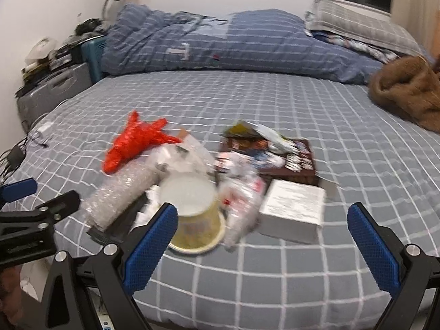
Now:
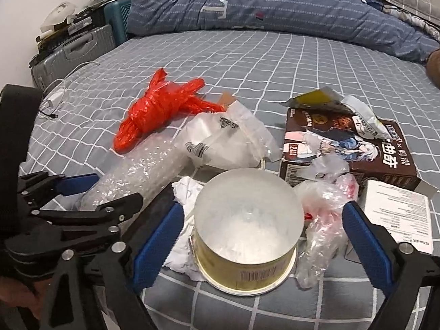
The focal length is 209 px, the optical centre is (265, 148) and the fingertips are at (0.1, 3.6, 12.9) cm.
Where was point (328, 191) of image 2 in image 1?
[238, 185]
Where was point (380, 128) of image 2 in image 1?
[285, 145]
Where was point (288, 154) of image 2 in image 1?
[218, 167]
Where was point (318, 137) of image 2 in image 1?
[239, 154]
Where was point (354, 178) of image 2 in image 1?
[261, 178]
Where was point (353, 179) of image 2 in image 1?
[259, 178]
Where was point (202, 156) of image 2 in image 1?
[165, 171]
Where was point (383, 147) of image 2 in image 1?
[288, 157]
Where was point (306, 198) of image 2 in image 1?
[225, 191]
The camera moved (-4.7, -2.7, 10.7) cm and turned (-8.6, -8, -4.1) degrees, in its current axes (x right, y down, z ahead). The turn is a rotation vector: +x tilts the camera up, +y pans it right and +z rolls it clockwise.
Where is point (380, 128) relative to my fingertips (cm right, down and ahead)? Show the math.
In image 1: (285, 145)
Lens distortion: too large to triangulate
Depth by eye ≈ 19.7 cm
Right of the camera ≈ 12.2 cm
Down from the camera ≈ -2.1 cm
From the fingertips = (right, down, depth) - fingertips = (12.2, -2.1, 19.7) - (0.1, 3.6, 12.9) = (12.1, -5.7, 6.8) cm
Would the fingertips close on that exact spot? no
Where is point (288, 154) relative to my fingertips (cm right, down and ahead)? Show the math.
In image 1: (218, 167)
Lens distortion: small
Corrected for the turn = (218, 167) rotated by (8.6, 8, 4.1) degrees = (248, 133)
Parallax in x = 248 - 288 = -40 px
Pixels from centre = 248 - 265 = -17 px
Depth = (focal length × move right - pixels from centre × move ahead) / parallax = (209 × (-4.7) - (-17) × 10.7) / (-40) = (-982.3 - (-181.9)) / (-40) = -800.4 / (-40) = 20.0 cm
Right of the camera = (x - centre x) × depth / focal length = (288 - 265) × 20.0 / 209 = 2.2 cm
Down from the camera = (y - centre y) × depth / focal length = (154 - 148) × 20.0 / 209 = 0.6 cm
From the fingertips = (right, down, depth) - fingertips = (2.2, 0.6, 20.0) - (0.1, 3.6, 12.9) = (2.1, -3.0, 7.1) cm
Would the fingertips close on that exact spot? no
